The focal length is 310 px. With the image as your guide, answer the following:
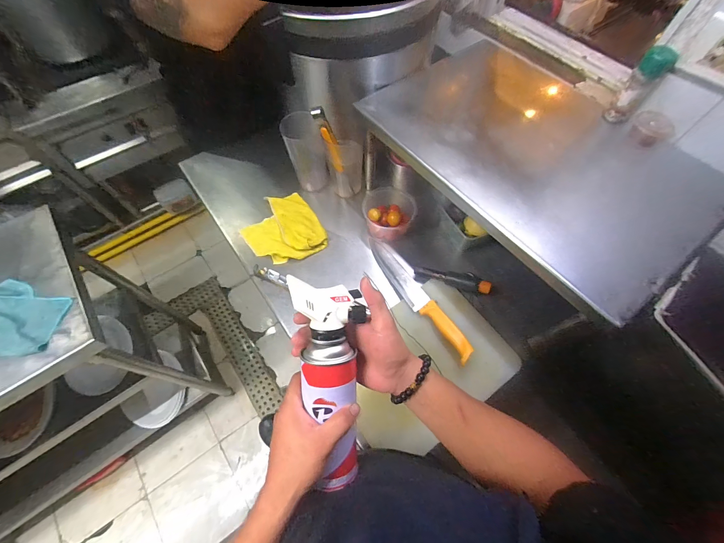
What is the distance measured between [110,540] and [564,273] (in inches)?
72.62

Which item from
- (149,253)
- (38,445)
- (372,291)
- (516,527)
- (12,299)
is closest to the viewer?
(516,527)

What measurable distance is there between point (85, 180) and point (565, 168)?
1.828 m

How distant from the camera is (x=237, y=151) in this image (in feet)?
2.820

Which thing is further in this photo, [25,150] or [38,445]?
[25,150]

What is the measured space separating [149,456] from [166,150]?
1380mm

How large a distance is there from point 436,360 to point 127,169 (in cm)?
167.1

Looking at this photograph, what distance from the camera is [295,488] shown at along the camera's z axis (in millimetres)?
312

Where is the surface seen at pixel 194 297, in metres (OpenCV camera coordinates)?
(-0.917, 0.140, 1.683)

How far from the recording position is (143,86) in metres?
1.247

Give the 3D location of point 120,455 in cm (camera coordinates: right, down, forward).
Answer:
(-98.6, 75.5, 125.9)

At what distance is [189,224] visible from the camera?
6.079ft

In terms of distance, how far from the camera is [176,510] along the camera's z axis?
1.225 meters

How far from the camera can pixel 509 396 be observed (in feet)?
2.241

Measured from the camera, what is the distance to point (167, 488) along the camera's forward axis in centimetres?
125.9

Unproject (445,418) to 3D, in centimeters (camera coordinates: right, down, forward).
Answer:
(9.7, 17.1, 35.7)

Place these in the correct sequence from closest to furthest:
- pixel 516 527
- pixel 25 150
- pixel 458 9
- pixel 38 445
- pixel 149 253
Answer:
pixel 516 527 < pixel 458 9 < pixel 38 445 < pixel 25 150 < pixel 149 253

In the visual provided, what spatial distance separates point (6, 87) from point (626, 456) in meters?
1.973

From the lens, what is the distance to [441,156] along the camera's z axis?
0.531 metres

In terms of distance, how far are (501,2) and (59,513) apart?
2265 millimetres

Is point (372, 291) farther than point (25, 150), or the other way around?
point (25, 150)

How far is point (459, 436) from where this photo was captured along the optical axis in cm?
35.4

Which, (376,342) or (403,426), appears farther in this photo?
(403,426)
